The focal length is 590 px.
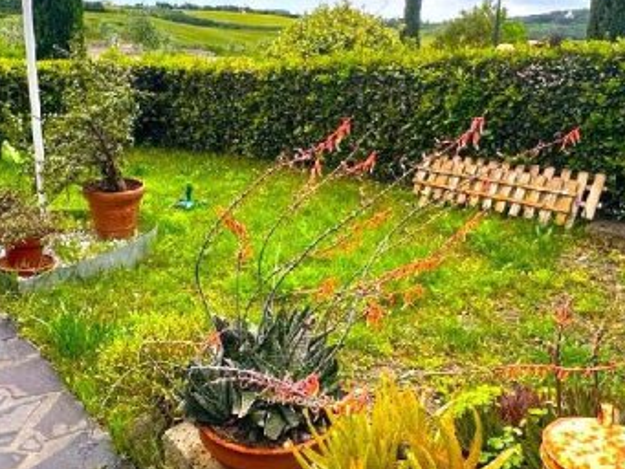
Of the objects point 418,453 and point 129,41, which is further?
point 129,41

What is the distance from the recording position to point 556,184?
223 inches

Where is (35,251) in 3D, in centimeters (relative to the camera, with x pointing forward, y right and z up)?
(428, -204, -10)

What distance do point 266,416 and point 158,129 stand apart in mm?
8597

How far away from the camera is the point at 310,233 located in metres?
5.40

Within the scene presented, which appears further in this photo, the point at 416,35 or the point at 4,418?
the point at 416,35

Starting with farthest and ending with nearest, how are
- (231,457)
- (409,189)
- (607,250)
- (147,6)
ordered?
(147,6) > (409,189) > (607,250) > (231,457)

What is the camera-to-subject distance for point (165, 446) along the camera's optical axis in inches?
92.0

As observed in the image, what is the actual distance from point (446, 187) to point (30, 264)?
13.4ft

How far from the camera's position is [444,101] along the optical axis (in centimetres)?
649

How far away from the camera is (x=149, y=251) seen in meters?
4.93

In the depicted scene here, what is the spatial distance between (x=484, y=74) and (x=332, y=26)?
5.60m

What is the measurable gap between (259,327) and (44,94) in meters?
8.92

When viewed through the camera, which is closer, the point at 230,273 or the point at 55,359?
the point at 55,359

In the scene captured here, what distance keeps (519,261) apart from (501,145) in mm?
1845

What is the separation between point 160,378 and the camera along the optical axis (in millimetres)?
2546

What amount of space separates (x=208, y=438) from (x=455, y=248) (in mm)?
3507

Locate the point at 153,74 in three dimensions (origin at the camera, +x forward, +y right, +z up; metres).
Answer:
(9.62, -2.74, 2.77)

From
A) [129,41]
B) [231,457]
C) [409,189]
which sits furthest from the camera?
[129,41]

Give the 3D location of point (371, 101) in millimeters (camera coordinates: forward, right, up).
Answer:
(7179, 708, 1682)

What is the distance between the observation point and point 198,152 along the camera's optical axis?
939cm

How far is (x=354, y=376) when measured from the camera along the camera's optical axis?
10.3ft

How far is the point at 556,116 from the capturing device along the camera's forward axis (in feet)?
19.0
